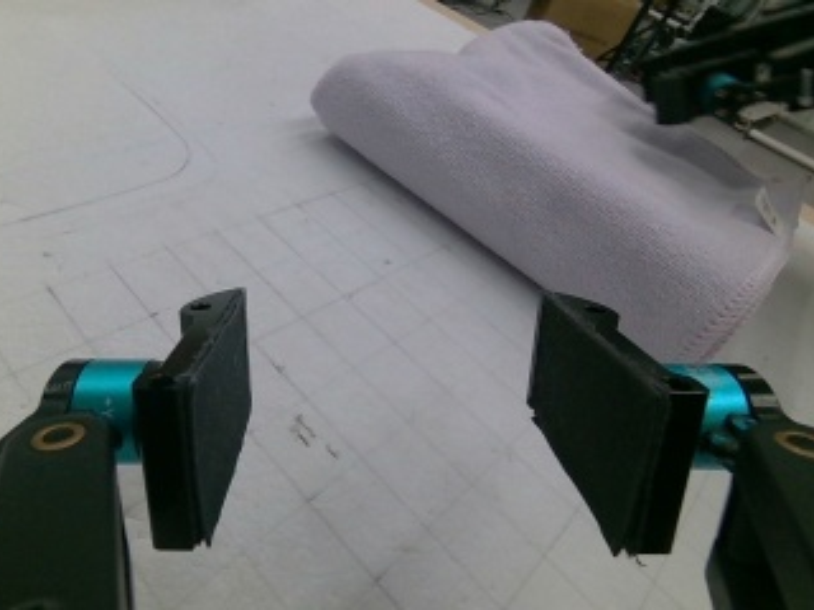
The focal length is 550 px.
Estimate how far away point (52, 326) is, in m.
0.151
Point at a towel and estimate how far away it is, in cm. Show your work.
Location: (563, 166)
Edge pixels: (378, 52), (766, 290)
Size in pixels = sqrt((766 - 378)^2 + (290 - 52)^2) = 455 px
True size ≈ 17.3 cm
Distance = focal length * true size / size in pixels = 550 * 17.3 / 455 = 20.9 cm
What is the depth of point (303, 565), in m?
0.124
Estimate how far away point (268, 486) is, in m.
0.135
